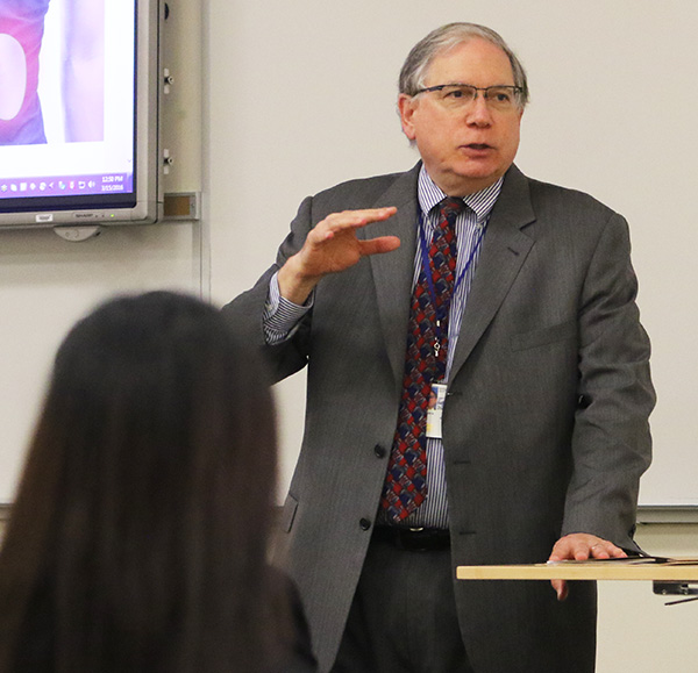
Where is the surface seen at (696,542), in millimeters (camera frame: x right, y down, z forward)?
(1032, 612, 6770)

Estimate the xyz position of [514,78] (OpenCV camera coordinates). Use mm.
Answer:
(347, -540, 4762)

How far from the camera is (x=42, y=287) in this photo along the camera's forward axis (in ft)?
25.0

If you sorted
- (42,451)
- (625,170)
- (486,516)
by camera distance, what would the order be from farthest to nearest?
(625,170) → (486,516) → (42,451)

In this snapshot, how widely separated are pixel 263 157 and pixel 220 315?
5.34 metres

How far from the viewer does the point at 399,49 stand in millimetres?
7184

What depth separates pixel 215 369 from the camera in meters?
1.90

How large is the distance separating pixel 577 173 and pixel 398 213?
2.23m

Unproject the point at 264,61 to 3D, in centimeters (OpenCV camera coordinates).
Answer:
(-27, -89, 733)

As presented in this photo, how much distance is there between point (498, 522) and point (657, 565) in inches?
54.2

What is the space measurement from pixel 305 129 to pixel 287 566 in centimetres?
521

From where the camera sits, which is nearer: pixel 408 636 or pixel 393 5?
pixel 408 636

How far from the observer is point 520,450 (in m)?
4.46

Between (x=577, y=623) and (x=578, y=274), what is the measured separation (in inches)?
27.4

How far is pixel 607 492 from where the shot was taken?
420 centimetres

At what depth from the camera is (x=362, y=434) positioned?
453 cm

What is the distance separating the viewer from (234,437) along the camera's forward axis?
6.23 ft

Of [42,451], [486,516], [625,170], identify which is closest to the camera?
[42,451]

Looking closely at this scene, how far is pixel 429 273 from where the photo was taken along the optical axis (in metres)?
4.64

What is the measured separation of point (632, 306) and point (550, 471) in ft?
1.21

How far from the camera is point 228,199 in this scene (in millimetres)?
7324

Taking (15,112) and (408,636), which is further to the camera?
(15,112)

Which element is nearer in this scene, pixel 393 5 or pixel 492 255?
pixel 492 255
